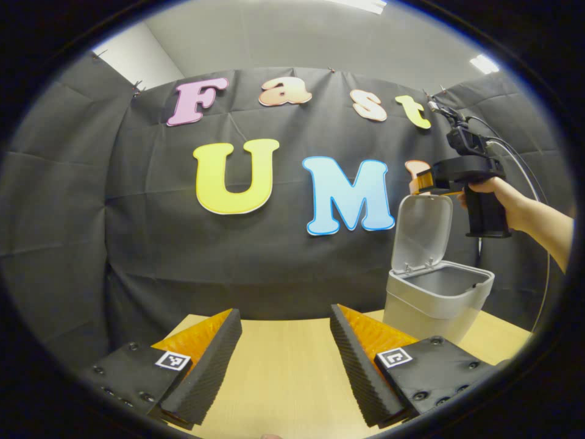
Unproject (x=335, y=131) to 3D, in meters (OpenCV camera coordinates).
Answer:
(0.191, -0.430, 0.750)

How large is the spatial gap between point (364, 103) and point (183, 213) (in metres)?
1.019

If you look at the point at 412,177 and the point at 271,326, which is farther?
the point at 412,177

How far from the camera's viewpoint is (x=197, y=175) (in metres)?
0.679

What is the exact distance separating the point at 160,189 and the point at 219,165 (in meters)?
0.280

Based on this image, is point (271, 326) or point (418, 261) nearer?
point (418, 261)

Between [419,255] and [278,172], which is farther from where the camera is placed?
[278,172]

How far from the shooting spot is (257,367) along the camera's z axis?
0.387 metres

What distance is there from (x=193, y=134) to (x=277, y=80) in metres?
0.510

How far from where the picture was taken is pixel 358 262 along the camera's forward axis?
0.725m

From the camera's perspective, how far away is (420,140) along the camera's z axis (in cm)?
79.2

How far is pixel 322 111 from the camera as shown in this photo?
0.751 meters

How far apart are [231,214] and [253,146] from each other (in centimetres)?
31.9

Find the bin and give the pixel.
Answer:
(437,292)

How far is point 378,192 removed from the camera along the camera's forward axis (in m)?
0.741

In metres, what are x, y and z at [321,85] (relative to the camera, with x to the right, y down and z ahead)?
(0.161, -0.758, 0.750)

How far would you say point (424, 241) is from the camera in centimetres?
44.0

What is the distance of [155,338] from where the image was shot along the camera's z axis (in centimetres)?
63.9
